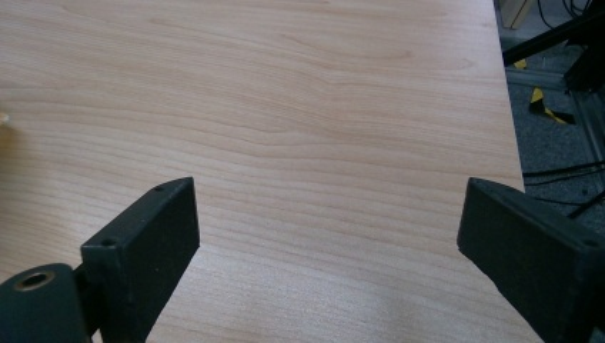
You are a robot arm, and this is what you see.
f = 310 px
> Which is farther out, the point at <171, 192> or the point at <102, 190>? Tell me briefly.
The point at <102, 190> is the more distant one.
> I want to know how far the point at <217, 47> is from the point at <371, 272>. Answer in millimeters. Tell me briefly.
It comes to 192 millimeters.
> I want the depth gap: how far behind the point at <371, 272> is the point at <239, 32>? Answer in millimeters. Tell me briefly.
107 millimeters farther.
